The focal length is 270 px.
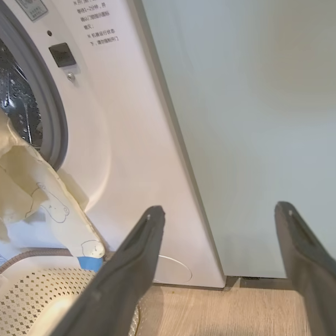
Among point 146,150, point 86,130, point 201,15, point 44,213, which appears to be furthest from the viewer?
point 44,213

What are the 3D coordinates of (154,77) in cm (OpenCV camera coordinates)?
(-1.2, -8.7, 27.2)

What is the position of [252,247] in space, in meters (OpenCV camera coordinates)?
(0.131, 0.126, 0.399)

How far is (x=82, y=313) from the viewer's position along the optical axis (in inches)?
2.54

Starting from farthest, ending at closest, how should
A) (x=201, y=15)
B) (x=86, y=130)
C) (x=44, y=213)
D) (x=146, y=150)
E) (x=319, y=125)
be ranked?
(x=44, y=213), (x=86, y=130), (x=146, y=150), (x=319, y=125), (x=201, y=15)

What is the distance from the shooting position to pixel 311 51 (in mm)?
207

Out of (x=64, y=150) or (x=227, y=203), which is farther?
(x=64, y=150)

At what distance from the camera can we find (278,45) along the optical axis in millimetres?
213

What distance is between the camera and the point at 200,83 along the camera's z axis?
0.258 m

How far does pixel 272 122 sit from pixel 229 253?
250 millimetres

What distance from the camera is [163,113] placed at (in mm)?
295

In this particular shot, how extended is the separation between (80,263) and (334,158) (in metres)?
0.482

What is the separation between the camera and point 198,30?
229mm

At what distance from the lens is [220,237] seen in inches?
15.95

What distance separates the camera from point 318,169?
0.275 meters

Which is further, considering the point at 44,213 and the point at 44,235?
the point at 44,235

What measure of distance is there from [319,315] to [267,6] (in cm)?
21.8

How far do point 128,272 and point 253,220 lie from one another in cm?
31.6

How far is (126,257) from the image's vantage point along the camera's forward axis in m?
0.080

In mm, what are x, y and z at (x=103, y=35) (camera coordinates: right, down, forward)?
(-57, -120, 261)

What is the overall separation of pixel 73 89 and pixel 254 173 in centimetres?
23.2

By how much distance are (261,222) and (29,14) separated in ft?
1.169

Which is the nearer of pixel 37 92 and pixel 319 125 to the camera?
pixel 319 125
